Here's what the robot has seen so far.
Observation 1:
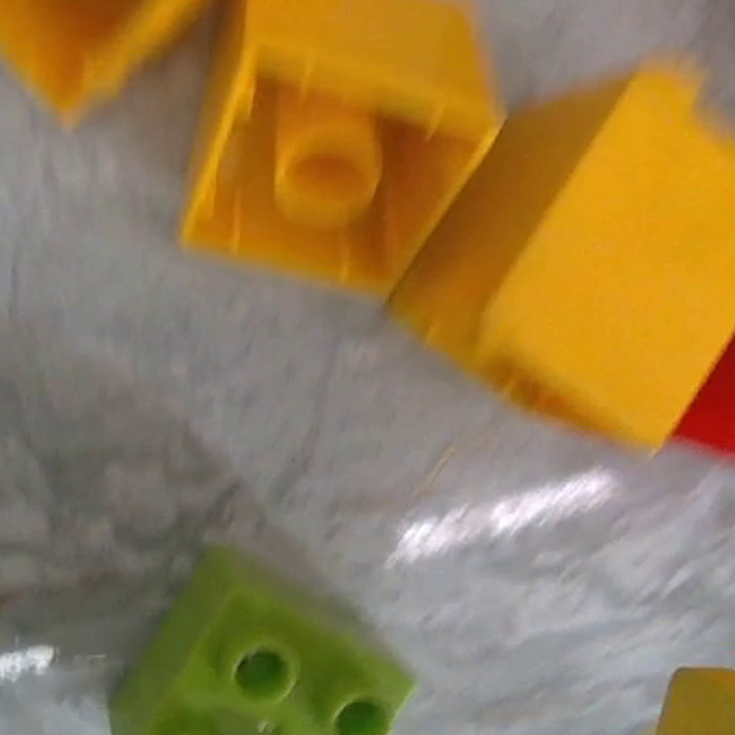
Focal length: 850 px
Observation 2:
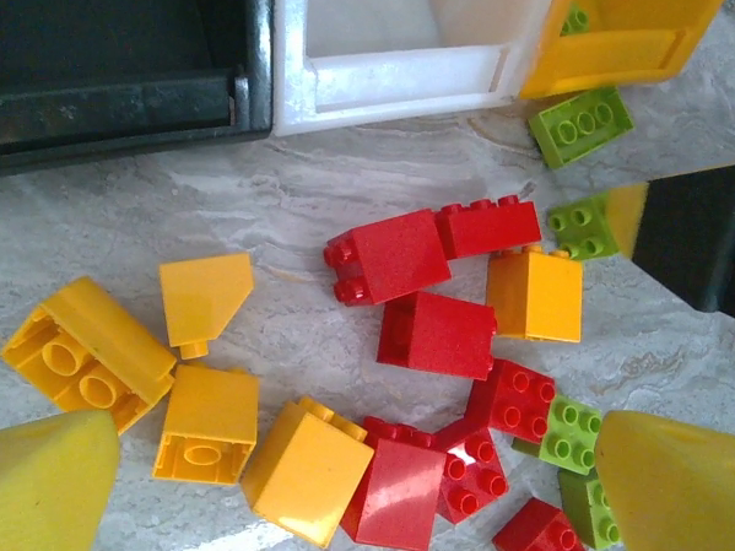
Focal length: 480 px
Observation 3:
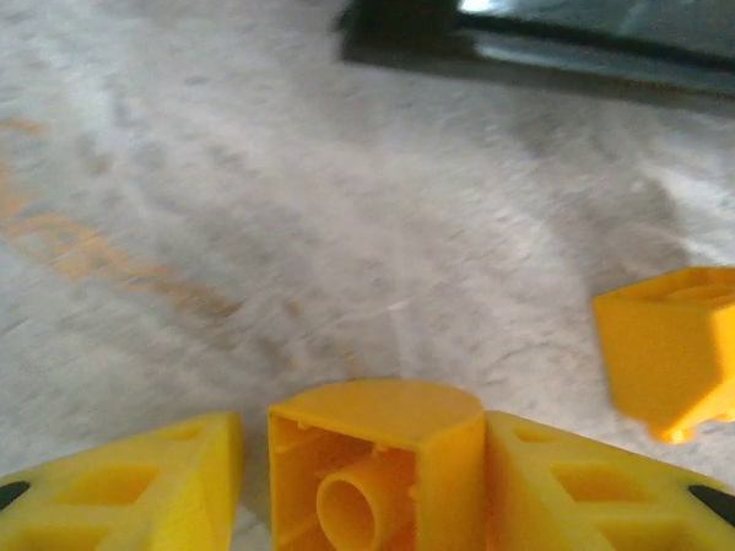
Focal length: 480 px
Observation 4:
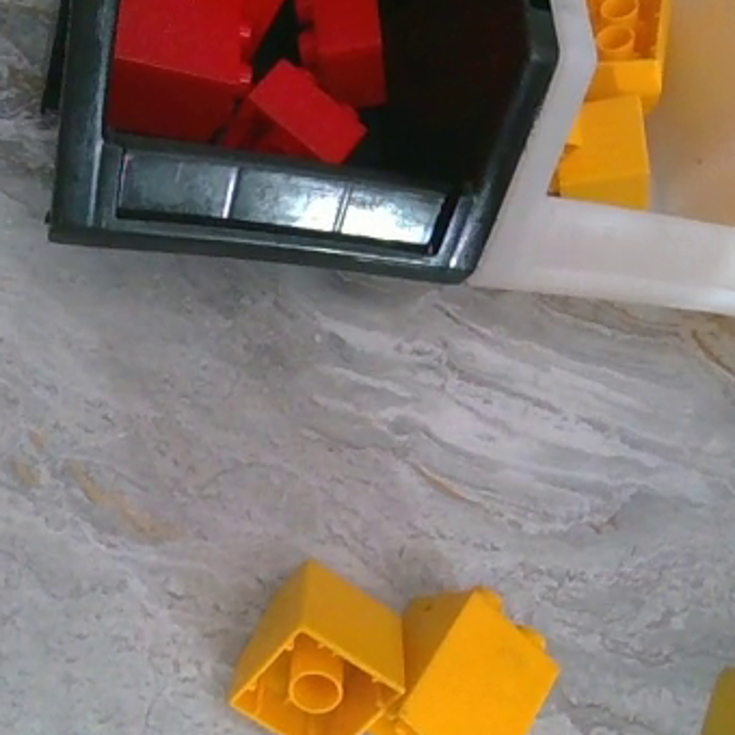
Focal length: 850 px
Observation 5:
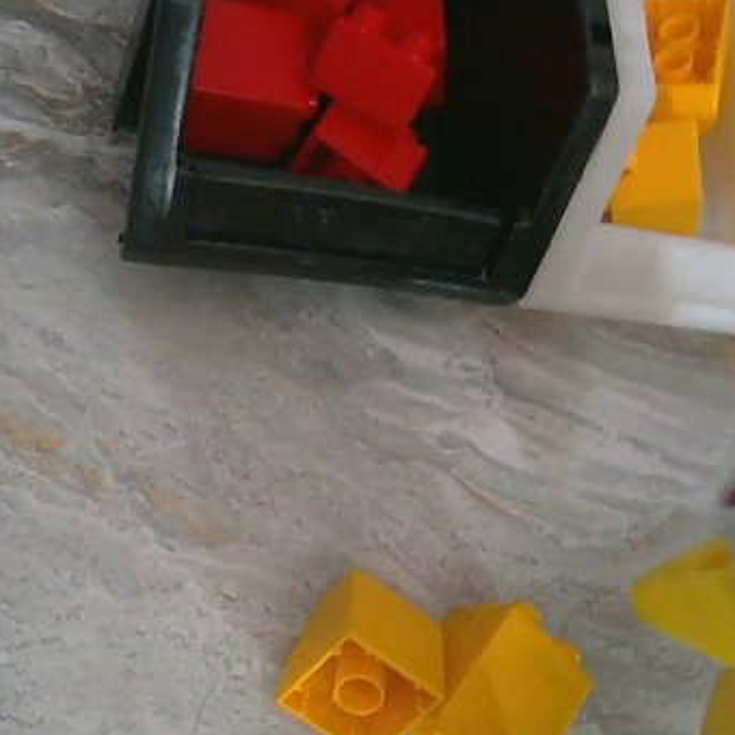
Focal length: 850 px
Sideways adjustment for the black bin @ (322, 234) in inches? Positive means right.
0.5
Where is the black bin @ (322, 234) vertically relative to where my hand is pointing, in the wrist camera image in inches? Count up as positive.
0.5
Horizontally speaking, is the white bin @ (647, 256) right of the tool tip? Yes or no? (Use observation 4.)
yes
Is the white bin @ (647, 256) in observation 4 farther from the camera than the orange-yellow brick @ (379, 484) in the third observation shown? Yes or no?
yes
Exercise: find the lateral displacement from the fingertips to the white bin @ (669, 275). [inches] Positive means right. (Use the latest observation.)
4.8
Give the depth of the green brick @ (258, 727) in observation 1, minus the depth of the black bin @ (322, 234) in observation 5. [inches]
-4.4
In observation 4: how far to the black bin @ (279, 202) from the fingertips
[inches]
6.0
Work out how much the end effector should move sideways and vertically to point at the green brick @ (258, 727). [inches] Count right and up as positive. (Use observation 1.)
[-0.1, -0.8]
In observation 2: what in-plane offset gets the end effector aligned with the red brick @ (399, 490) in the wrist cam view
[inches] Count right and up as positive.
[0.7, -3.5]
